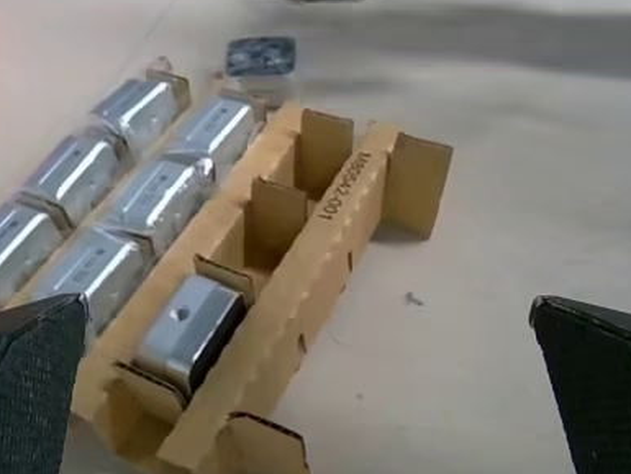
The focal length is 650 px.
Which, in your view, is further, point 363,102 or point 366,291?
point 363,102

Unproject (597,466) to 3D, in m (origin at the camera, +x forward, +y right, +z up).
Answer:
(0.086, 0.036, -0.030)

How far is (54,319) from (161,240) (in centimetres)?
16.0

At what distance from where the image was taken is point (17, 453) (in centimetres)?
6.9

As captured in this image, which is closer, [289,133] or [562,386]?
[562,386]

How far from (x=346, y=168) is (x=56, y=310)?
20.1cm

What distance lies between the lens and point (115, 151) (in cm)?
28.2

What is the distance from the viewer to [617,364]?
0.08 meters

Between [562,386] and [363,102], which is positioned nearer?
[562,386]

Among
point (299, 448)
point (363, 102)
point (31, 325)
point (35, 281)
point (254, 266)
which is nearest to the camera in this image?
point (31, 325)

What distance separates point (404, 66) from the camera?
38.6 centimetres

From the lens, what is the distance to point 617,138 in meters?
0.34

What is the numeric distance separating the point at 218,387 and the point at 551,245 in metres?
0.17

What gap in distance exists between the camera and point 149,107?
0.975 feet

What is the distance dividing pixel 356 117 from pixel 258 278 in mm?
124

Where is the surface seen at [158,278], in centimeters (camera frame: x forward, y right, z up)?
(23.5, -5.8, -1.5)

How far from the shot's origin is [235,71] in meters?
0.36

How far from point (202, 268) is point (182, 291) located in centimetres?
1.2

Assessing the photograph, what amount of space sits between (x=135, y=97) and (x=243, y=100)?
50mm

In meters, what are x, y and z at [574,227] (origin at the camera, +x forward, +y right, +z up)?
(0.300, 0.114, 0.004)

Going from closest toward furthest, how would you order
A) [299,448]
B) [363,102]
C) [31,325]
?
[31,325]
[299,448]
[363,102]

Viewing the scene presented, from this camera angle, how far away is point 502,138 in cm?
34.2

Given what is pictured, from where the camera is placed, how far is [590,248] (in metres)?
0.29
